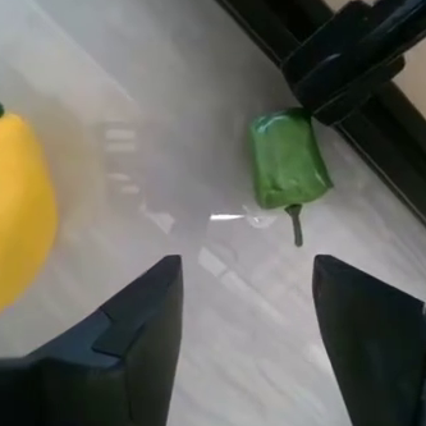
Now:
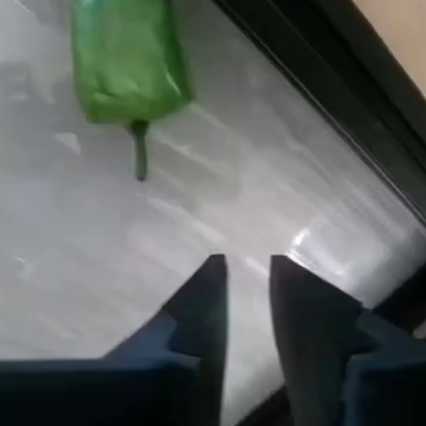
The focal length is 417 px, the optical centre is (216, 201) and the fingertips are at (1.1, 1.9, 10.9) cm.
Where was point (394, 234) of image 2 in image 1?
out of view
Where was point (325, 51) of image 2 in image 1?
[417, 168]
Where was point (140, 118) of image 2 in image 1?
[296, 203]
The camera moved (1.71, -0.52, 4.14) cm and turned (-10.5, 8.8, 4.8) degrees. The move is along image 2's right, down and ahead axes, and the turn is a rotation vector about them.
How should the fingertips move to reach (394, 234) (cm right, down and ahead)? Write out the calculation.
In image 1: out of view, so can't triangulate
Depth ≈ 14.8 cm
Right of the camera = (x − centre x) × depth / focal length = (394 − 216) × 14.8 / 417 = 6.3 cm
Down from the camera = (y − centre y) × depth / focal length = (234 − 201) × 14.8 / 417 = 1.2 cm
From the fingertips = (right, down, depth) − fingertips = (6.3, 1.2, 14.8) − (1.1, 1.9, 10.9) = (5.2, -0.7, 3.9) cm
Would the fingertips close on that exact spot? no
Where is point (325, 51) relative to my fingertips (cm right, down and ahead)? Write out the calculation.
In image 1: (417, 168)
Lens distortion: small
Without the rotation = (417, 168) rotated by (10.5, -8.8, -4.8) degrees = (342, 79)
Parallax in y = 79 − 51 = 28 px
Pixels from centre = 79 − 201 = -122 px
Depth = (focal length × move down − pixels from centre × move ahead) / parallax = (417 × (-0.52) − (-122) × 4.14) / 28 = (-216.84 − (-505.08)) / 28 = 288.24 / 28 = 10.3 cm
Right of the camera = (x − centre x) × depth / focal length = (325 − 216) × 10.3 / 417 = 2.7 cm
Down from the camera = (y − centre y) × depth / focal length = (51 − 201) × 10.3 / 417 = -3.7 cm
From the fingertips = (right, down, depth) − fingertips = (2.7, -3.7, 10.3) − (1.1, 1.9, 10.9) = (1.6, -5.6, -0.6) cm
Would the fingertips close on that exact spot? no
